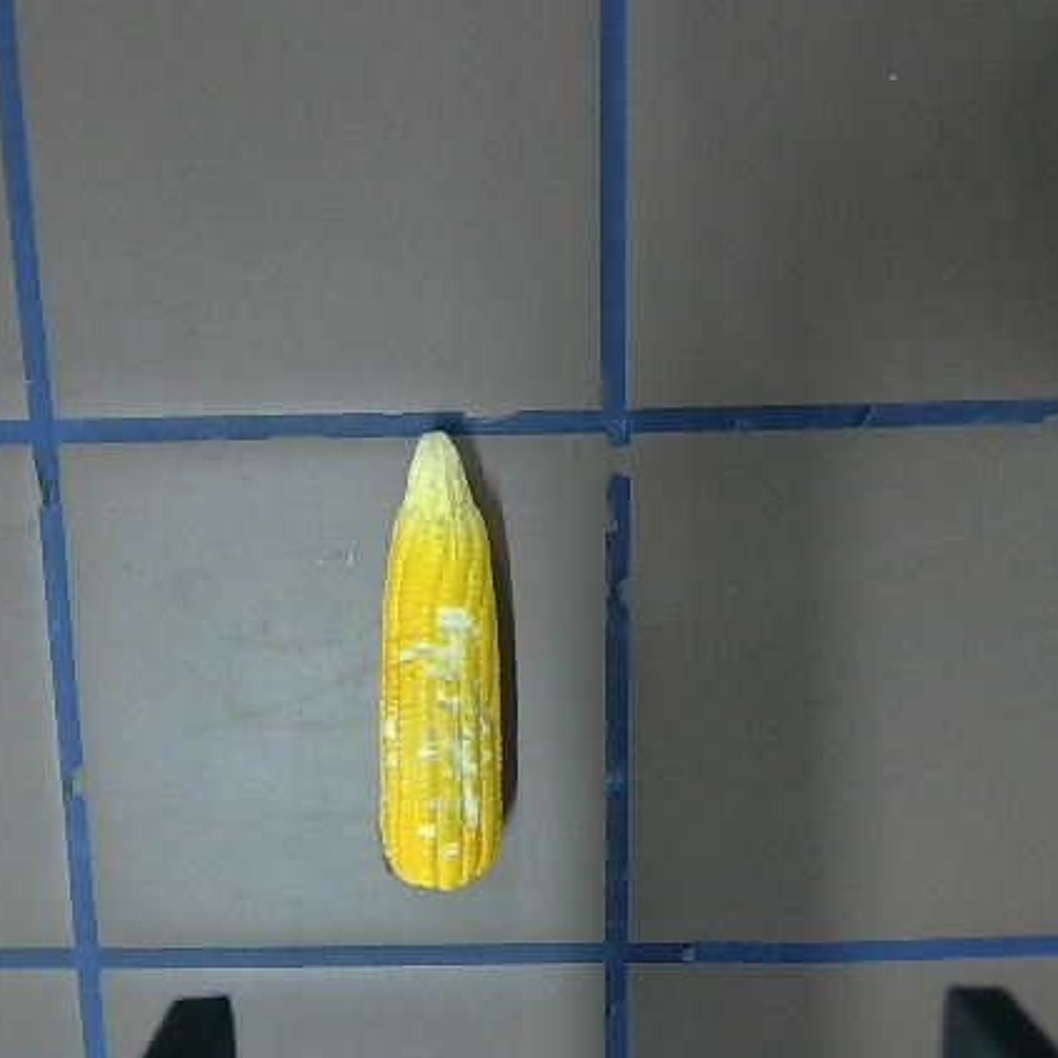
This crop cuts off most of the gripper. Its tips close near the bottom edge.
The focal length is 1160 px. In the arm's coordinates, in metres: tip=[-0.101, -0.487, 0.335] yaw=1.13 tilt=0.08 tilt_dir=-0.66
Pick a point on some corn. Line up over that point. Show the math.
Corn: at (441, 631)
Spot straight below the gripper: (532, 593)
Offset right in the picture ~ -0.036 m
Offset up in the picture ~ -0.007 m
Picture right, in the arm's axes = (cos(yaw), sin(yaw)) = (cos(1.13), sin(1.13)) = (0.427, 0.904)
Picture up, in the arm's axes = (-sin(yaw), cos(yaw)) = (-0.904, 0.427)
Move = offset right * picture right + offset up * picture up = -0.036 * (0.427, 0.904) + (-0.007) * (-0.904, 0.427) = (-0.009, -0.036) m
Target = tip + move = (-0.101, -0.487) + (-0.009, -0.036) = (-0.110, -0.523) m
Distance to move = sqrt((-0.009)**2 + (-0.036)**2) = 0.037 m
Lined up before the move (within 0.02 m)? 0.037 >= 0.02, so no
